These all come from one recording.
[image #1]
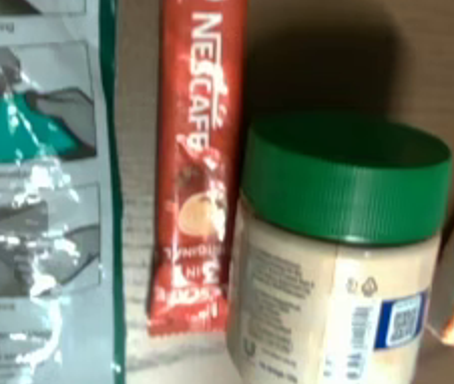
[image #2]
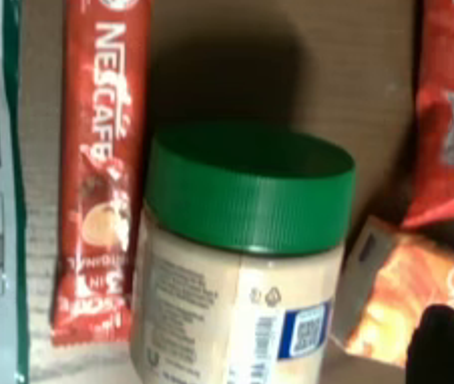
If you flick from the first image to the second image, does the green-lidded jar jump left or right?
left
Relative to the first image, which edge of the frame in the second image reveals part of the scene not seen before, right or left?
right
